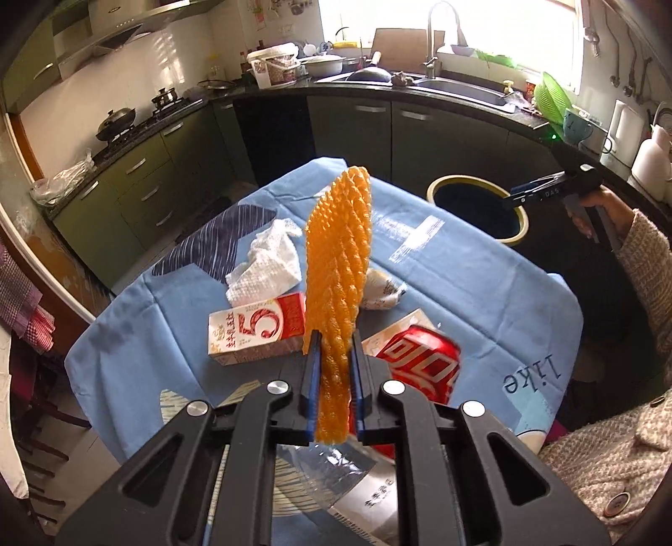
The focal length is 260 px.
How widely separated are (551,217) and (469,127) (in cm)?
40.3

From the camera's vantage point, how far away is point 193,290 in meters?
0.34

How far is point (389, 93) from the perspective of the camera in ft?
2.31

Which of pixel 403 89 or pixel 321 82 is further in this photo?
pixel 321 82

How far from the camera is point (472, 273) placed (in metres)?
0.31

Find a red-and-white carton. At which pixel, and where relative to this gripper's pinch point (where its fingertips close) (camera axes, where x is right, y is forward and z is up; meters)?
[256,328], offset (-0.080, 0.126, -0.020)

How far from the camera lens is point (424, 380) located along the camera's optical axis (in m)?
0.18

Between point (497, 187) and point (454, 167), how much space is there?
0.31 metres

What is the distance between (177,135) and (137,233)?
69.2 cm

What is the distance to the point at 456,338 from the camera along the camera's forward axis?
259 mm

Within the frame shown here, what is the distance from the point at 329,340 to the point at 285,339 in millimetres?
146

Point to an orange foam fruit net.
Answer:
[340, 261]

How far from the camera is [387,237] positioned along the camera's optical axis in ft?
1.19

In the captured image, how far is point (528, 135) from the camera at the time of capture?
0.50 metres

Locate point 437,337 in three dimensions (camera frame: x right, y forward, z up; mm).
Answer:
(80, 186, -48)

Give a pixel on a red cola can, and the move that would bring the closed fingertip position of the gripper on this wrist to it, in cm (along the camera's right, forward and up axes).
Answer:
(420,366), offset (6.7, 5.3, -3.5)

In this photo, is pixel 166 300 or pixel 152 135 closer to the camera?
pixel 166 300

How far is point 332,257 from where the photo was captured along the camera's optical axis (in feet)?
0.39

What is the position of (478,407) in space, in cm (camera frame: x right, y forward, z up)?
(4.6, 6.5, -4.2)

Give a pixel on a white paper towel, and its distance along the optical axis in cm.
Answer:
(269, 265), 30.4 cm

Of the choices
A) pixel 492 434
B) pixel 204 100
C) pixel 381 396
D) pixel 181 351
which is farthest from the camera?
pixel 204 100

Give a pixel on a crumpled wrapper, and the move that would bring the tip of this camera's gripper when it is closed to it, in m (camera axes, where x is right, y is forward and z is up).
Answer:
(382, 290), offset (0.051, 0.135, 0.019)
